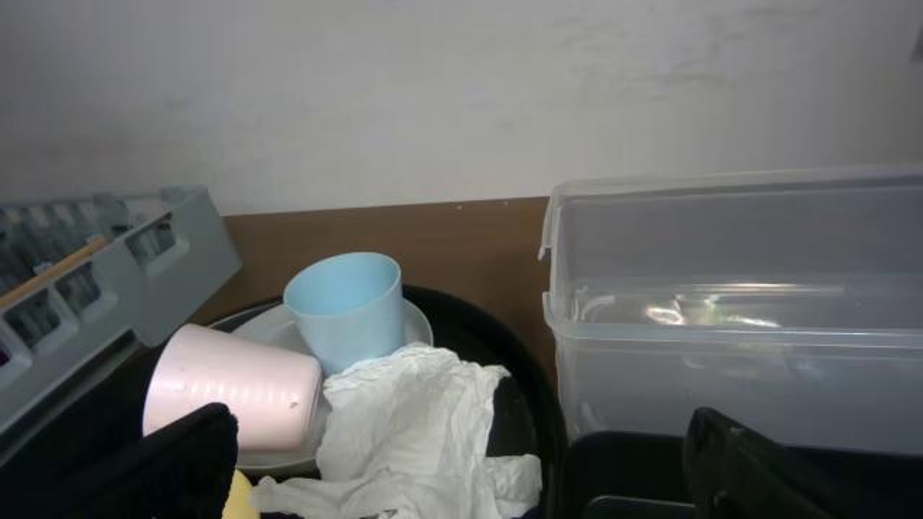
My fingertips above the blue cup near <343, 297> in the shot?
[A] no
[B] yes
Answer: A
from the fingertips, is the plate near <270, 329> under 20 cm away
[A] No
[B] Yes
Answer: A
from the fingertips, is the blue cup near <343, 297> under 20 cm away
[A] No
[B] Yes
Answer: A
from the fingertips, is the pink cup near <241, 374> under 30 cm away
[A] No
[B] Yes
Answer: B
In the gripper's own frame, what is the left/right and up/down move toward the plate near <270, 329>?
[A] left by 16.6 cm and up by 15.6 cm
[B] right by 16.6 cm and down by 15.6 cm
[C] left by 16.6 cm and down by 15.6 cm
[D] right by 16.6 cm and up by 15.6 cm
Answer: C
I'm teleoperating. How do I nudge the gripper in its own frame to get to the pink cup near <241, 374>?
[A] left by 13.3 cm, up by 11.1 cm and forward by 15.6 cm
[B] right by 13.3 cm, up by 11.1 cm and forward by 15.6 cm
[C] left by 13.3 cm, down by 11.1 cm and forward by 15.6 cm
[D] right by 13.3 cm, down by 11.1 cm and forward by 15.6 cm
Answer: C
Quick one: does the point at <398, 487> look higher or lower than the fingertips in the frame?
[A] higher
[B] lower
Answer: B
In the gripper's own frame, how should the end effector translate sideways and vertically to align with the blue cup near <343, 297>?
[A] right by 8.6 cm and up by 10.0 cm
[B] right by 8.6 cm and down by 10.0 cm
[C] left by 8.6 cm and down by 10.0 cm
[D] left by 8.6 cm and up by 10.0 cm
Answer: C
